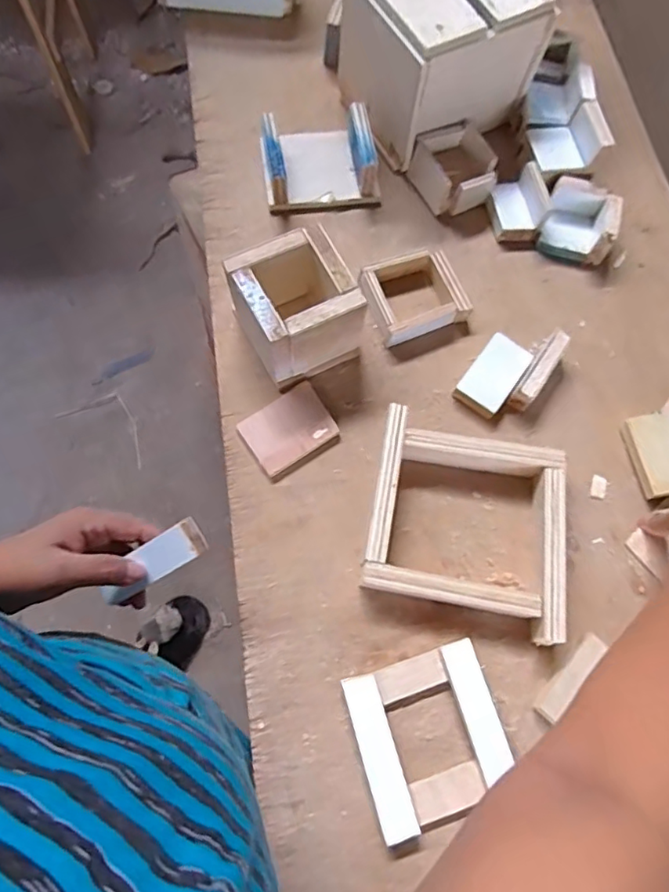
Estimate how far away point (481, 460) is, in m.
0.473
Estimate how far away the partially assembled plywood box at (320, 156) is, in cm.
61.2
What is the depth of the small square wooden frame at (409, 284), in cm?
57.5
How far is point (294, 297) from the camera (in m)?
0.481
